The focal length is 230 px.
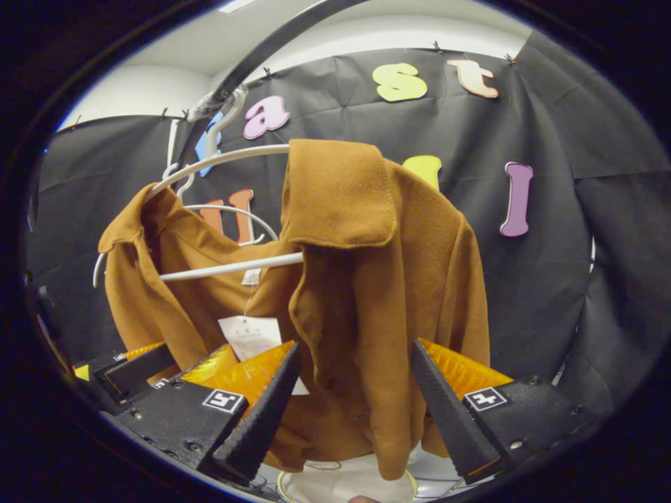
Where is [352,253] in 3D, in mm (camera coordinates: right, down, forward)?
(11, 1, 149)

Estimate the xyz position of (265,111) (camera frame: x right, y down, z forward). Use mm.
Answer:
(-299, -649, 719)

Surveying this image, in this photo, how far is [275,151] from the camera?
0.500 ft

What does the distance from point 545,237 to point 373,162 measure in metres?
0.89

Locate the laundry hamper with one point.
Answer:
(296, 489)

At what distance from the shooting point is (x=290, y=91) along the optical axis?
0.68 metres

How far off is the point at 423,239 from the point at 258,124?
89.9cm

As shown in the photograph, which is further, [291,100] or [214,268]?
[291,100]

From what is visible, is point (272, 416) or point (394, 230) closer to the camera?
point (272, 416)

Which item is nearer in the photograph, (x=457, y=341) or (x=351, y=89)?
(x=457, y=341)

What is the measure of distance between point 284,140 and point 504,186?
81.7 centimetres

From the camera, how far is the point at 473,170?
2.010 feet

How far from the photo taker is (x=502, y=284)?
66.3 cm

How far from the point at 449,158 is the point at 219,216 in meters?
0.92

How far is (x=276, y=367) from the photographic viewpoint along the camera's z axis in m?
0.10

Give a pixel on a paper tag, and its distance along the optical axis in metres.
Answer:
(251, 335), 0.164 metres

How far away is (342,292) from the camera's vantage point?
0.16 metres

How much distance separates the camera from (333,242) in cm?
12.6

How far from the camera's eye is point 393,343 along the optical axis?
0.14 metres
